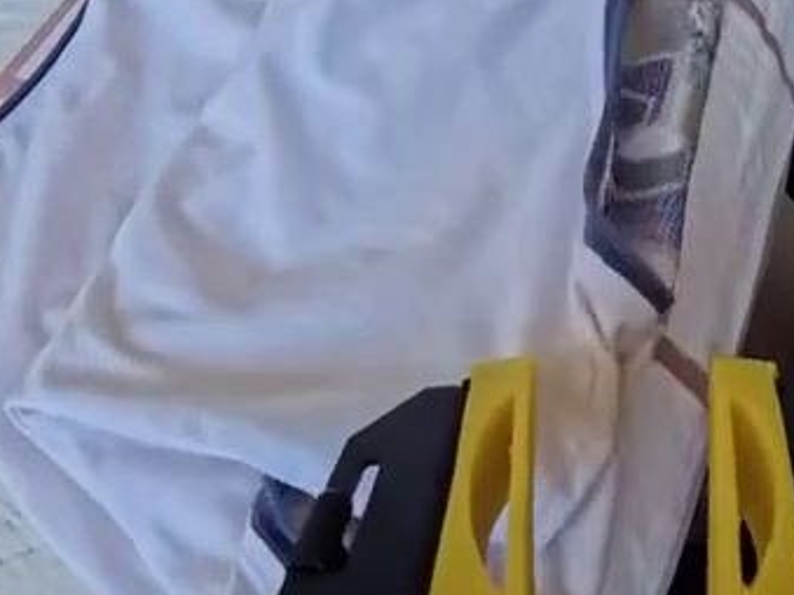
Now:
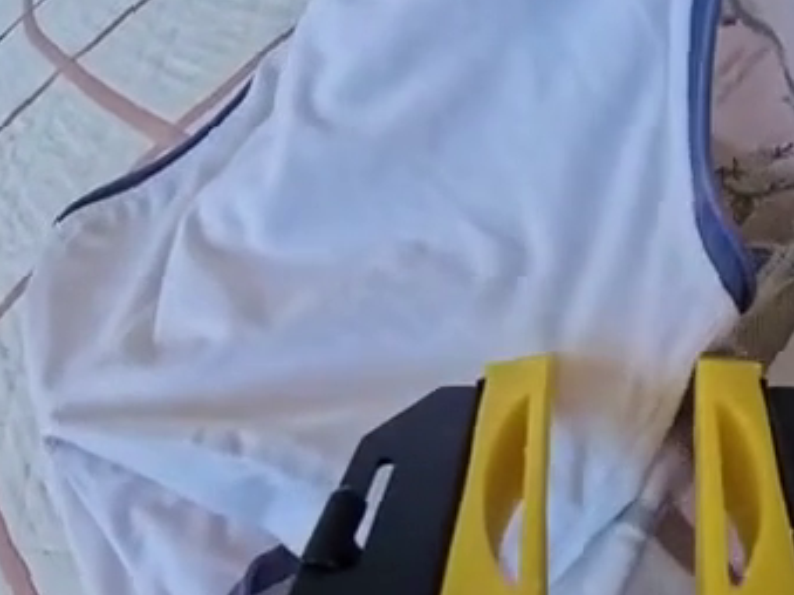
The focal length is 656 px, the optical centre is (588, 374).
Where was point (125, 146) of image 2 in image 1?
out of view
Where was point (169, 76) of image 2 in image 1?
out of view
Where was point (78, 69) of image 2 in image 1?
out of view
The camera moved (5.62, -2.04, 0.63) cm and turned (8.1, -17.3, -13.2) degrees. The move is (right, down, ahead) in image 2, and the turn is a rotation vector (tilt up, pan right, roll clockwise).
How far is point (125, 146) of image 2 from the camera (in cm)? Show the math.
Same point in image 1: out of view, so can't triangulate
Estimated depth ≈ 28.0 cm
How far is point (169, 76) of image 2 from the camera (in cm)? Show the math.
Same point in image 1: out of view, so can't triangulate
Estimated depth ≈ 30.4 cm
